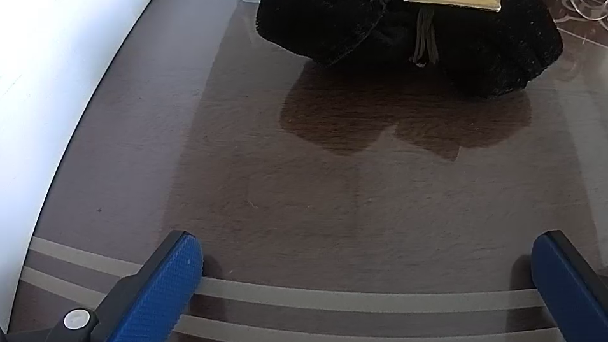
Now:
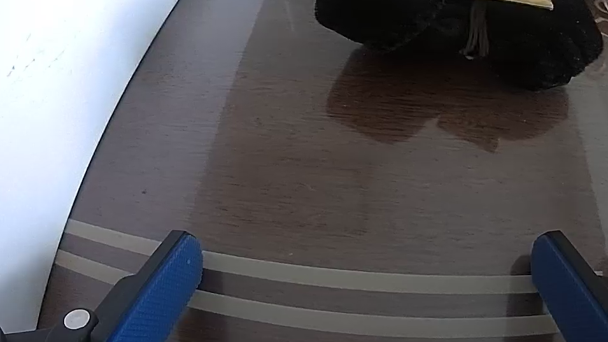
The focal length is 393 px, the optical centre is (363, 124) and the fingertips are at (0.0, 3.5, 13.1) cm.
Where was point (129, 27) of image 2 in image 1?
[88, 48]
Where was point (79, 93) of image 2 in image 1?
[38, 116]
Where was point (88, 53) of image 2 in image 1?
[46, 76]
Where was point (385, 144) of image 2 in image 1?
[335, 158]
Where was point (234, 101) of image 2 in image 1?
[187, 119]
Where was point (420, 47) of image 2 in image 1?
[371, 57]
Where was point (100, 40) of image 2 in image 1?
[58, 63]
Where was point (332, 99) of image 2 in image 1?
[280, 114]
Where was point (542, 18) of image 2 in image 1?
[490, 21]
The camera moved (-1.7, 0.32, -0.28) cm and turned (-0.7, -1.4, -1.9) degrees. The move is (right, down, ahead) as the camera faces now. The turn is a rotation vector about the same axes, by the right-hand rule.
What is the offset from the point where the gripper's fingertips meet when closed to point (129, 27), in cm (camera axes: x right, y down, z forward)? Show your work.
Match in image 1: (88, 48)
Lens distortion: too large to triangulate
Depth by eye ≈ 16.1 cm
Right of the camera ≈ -11.3 cm
Down from the camera ≈ -4.7 cm
Offset = (right, down, depth) − fingertips = (-11.3, -4.7, 16.1) − (0.0, 3.5, 13.1) = (-11.3, -8.2, 3.0) cm
Between the fingers? no
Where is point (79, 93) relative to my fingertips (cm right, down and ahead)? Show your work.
Match in image 1: (38, 116)
Lens distortion: too large to triangulate
Depth by eye ≈ 12.8 cm
Right of the camera ≈ -11.4 cm
Down from the camera ≈ -1.2 cm
Offset = (right, down, depth) − fingertips = (-11.4, -1.2, 12.8) − (0.0, 3.5, 13.1) = (-11.4, -4.7, -0.3) cm
Between the fingers? no
